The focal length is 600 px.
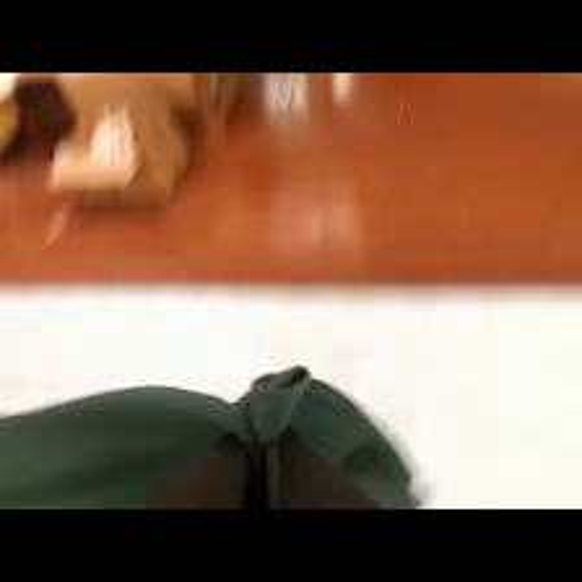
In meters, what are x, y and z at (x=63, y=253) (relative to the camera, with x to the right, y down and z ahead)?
(-0.310, -0.116, 0.978)

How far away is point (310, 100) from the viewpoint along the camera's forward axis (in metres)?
1.033

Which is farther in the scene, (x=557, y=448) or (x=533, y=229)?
(x=533, y=229)

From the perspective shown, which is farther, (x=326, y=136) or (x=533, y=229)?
(x=326, y=136)

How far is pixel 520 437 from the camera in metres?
0.568

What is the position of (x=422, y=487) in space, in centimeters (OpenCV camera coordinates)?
(16.3, 15.6, 57.1)

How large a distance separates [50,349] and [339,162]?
0.507 m

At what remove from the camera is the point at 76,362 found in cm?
81.3

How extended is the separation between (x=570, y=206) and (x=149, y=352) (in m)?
0.550

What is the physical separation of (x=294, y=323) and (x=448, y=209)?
0.836 ft

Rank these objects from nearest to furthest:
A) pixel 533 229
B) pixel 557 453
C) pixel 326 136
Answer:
pixel 557 453 → pixel 533 229 → pixel 326 136

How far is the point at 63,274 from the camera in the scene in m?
0.943

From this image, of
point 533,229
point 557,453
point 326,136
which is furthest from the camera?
point 326,136

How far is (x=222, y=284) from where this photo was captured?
32.26 inches

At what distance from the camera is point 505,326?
25.12 inches

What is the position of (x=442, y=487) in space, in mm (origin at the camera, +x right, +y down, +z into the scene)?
(181, 155, 566)

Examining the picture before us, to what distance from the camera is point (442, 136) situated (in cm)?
86.7

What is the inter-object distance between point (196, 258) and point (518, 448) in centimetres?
50.0

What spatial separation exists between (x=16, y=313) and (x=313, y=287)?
1.537 ft

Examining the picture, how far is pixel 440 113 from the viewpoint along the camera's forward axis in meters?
0.902

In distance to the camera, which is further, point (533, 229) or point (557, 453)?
point (533, 229)

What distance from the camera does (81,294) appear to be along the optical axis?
0.900 m

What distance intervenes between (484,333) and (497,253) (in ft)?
0.402
